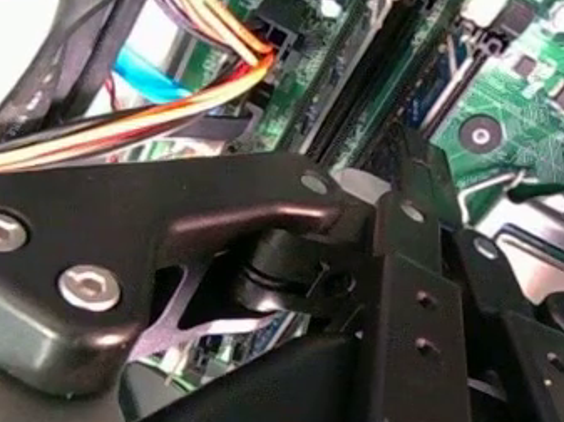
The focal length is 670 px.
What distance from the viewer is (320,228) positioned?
0.116m

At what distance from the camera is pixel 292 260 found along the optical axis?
113 mm

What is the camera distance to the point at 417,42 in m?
0.168

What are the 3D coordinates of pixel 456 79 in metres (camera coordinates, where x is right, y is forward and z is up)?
(0.043, 0.159, 0.032)

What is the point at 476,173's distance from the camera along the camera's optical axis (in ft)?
0.617

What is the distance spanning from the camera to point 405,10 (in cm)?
15.7

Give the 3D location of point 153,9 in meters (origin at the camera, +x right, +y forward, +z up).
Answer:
(-0.034, 0.181, 0.054)

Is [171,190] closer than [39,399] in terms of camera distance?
No

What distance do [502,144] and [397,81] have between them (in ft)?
0.117

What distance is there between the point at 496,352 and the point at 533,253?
0.345 feet

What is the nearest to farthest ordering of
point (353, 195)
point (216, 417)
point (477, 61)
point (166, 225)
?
point (216, 417) → point (166, 225) → point (353, 195) → point (477, 61)

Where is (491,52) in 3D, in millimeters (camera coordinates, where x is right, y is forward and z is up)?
(50, 153, 38)

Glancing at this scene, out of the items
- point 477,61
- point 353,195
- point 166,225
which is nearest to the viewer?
point 166,225

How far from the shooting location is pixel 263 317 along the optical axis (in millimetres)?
114

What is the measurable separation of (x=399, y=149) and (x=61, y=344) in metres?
0.101

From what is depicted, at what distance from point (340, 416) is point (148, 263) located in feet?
0.100

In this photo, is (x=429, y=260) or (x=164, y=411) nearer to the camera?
(x=164, y=411)

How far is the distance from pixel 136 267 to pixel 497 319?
0.055 m

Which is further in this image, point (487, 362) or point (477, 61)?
point (477, 61)

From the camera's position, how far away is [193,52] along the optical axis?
18.1 centimetres

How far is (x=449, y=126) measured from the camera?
0.595 feet

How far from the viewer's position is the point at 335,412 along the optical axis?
0.257 ft

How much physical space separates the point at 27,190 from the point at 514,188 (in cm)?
14.0
